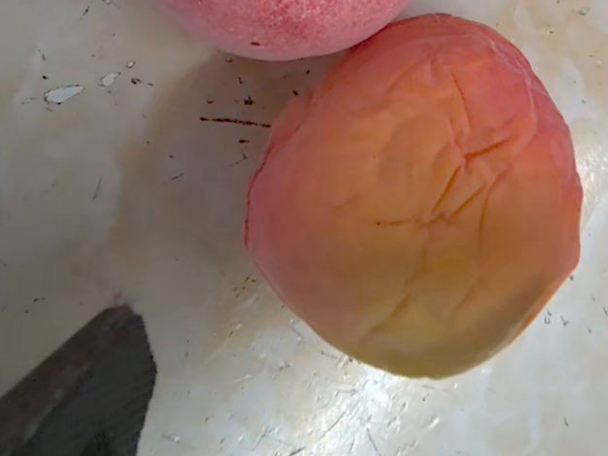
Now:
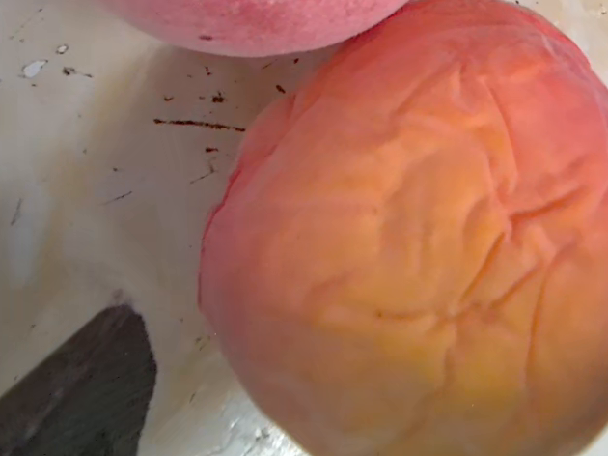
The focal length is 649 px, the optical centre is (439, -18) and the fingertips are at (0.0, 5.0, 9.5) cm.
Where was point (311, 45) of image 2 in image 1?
[326, 50]
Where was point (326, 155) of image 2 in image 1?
[339, 121]
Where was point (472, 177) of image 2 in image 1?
[439, 131]
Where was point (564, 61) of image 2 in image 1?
[504, 57]
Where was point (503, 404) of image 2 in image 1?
[461, 282]
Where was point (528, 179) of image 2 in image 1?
[476, 131]
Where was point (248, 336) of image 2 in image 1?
[287, 248]
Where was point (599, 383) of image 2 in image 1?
[526, 268]
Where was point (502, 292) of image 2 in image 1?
[459, 205]
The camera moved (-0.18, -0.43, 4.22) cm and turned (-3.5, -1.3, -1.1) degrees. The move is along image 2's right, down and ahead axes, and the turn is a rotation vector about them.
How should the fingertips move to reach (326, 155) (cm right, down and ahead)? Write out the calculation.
Same point in image 1: (339, 121)
Lens distortion: small
Without the rotation = (339, 121) rotated by (3.5, 1.3, 1.1) degrees = (353, 78)
Parallax in y = 78 − 155 = -77 px
Pixels from centre = 78 − (-18) = 96 px
Depth = (focal length × move down − pixels from centre × move ahead) ÷ parallax = (649 × (-0.43) − 96 × 4.22) ÷ (-77) = (-279.07 − 405.12) ÷ (-77) = -684.19 ÷ (-77) = 8.9 cm
Right of the camera ≈ -1.6 cm
Down from the camera ≈ 2.2 cm
Offset = (right, down, depth) − fingertips = (-1.6, 2.2, 8.9) − (0.0, 5.0, 9.5) = (-1.6, -2.8, -0.6) cm
Would the fingertips close on that exact spot? no
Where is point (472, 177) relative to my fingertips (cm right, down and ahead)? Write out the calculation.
Same point in image 1: (439, 131)
Lens distortion: small
Without the rotation = (439, 131) rotated by (3.5, 1.3, 1.1) degrees = (451, 90)
Parallax in y = 90 − 177 = -87 px
Pixels from centre = 90 − (-18) = 108 px
Depth = (focal length × move down − pixels from centre × move ahead) ÷ parallax = (649 × (-0.43) − 108 × 4.22) ÷ (-87) = (-279.07 − 455.76) ÷ (-87) = -734.83 ÷ (-87) = 8.4 cm
Right of the camera = (x − centre x) × depth ÷ focal length = (472 − 439) × 8.4 ÷ 649 = 0.4 cm
Down from the camera = (y − centre y) × depth ÷ focal length = (177 − (-18)) × 8.4 ÷ 649 = 2.5 cm
Offset = (right, down, depth) − fingertips = (0.4, 2.5, 8.4) − (0.0, 5.0, 9.5) = (0.4, -2.5, -1.1) cm
Would the fingertips close on that exact spot? no
